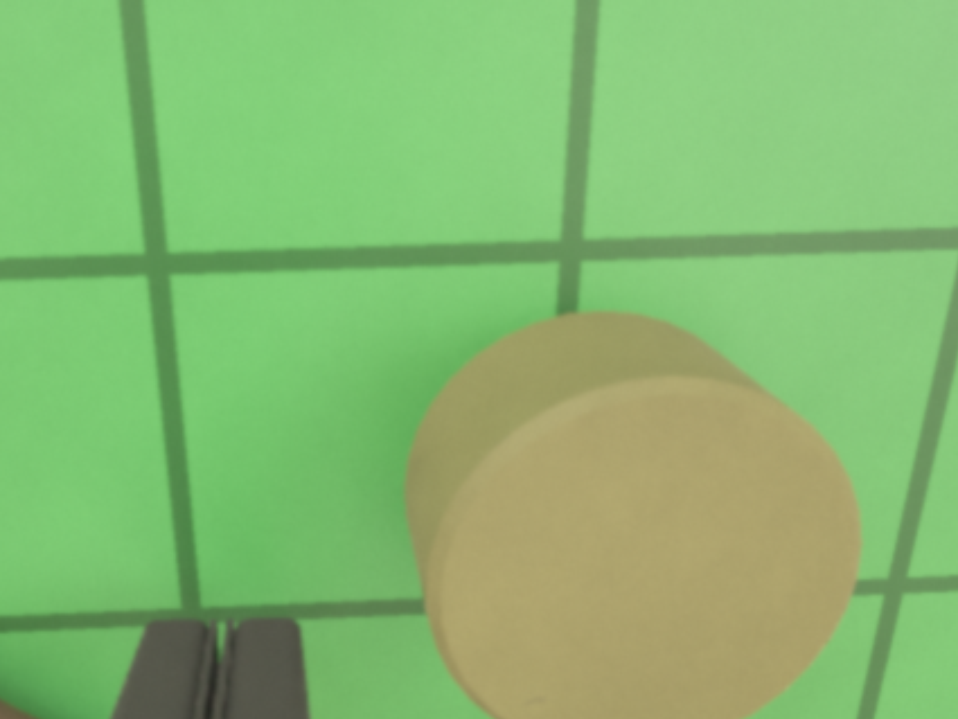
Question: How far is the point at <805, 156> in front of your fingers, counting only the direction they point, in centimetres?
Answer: 1.1 centimeters.

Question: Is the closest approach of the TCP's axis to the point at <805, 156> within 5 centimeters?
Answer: Nope.

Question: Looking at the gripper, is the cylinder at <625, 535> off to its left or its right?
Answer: Right.

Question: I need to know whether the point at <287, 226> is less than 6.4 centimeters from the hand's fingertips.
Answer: Yep.

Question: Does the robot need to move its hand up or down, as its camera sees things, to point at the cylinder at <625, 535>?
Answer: Up.

